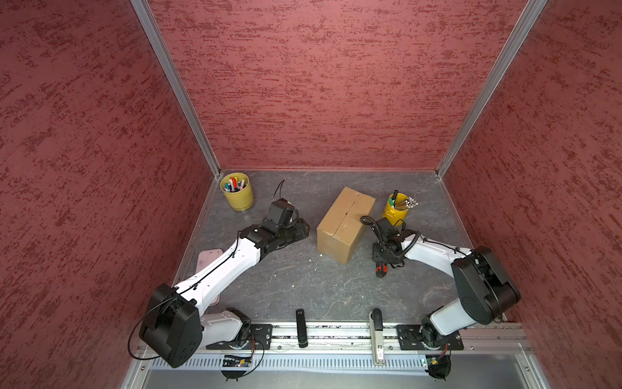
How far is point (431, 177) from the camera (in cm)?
120.8
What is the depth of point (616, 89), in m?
0.535
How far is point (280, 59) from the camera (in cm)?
83.3
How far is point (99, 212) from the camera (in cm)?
60.2
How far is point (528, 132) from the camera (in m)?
0.753
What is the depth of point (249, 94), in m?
0.939
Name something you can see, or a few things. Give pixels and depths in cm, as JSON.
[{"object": "grey black clamp handle", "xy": [375, 315], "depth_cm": 75.0}]
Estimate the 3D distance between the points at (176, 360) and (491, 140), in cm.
115.5
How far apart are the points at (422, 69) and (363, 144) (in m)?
0.384
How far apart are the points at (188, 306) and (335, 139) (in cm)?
88.5
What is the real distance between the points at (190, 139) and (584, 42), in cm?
132.5
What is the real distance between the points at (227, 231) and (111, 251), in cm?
40.7
